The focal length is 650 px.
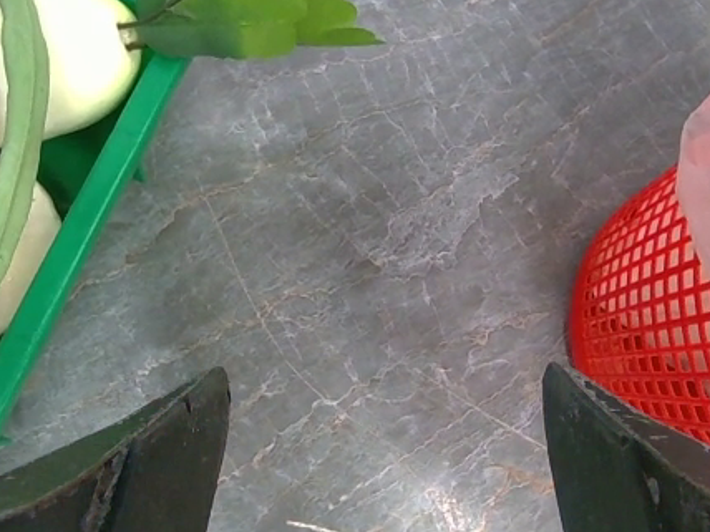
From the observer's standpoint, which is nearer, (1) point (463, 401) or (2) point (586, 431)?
(2) point (586, 431)

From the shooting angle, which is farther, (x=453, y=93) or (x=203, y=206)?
(x=453, y=93)

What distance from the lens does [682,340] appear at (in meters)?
0.237

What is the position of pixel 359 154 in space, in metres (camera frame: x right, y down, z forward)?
(0.003, -0.057, 0.338)

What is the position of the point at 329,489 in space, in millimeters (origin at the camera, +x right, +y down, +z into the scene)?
(-12, 105, 301)

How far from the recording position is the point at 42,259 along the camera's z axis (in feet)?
0.817

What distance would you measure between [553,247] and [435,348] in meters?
0.089

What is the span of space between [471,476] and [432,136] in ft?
0.583

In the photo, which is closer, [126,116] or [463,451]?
[126,116]

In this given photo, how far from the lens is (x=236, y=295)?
12.22 inches

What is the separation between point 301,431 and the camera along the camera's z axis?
30.4 cm

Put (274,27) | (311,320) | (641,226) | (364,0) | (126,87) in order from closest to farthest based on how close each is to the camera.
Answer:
1. (274,27)
2. (126,87)
3. (641,226)
4. (311,320)
5. (364,0)

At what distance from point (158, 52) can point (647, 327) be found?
224 millimetres

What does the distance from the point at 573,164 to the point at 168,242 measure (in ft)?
0.731

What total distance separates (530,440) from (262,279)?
15.8 centimetres

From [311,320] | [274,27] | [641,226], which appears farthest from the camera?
[311,320]

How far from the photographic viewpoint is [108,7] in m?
0.251

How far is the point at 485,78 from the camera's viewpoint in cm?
36.4

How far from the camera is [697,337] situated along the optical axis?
0.227 m

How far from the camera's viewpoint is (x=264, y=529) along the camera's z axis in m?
0.291

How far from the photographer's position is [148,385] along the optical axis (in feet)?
0.965

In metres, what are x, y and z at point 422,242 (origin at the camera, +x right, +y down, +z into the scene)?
(0.035, -0.012, 0.336)
